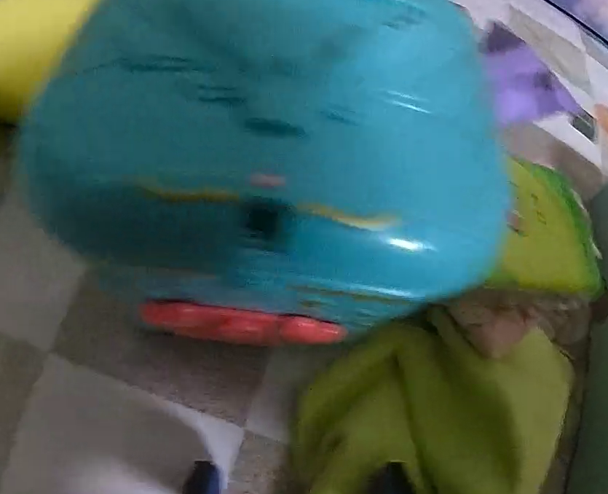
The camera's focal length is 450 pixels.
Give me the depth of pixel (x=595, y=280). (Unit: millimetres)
Roughly 121 millimetres from the viewpoint.

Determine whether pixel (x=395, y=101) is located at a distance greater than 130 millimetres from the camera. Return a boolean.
false

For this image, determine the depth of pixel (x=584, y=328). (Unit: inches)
Roughly 6.4 inches.

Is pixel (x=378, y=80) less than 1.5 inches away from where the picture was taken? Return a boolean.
false

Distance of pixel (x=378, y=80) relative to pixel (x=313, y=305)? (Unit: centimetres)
That's roughly 4.0 centimetres.

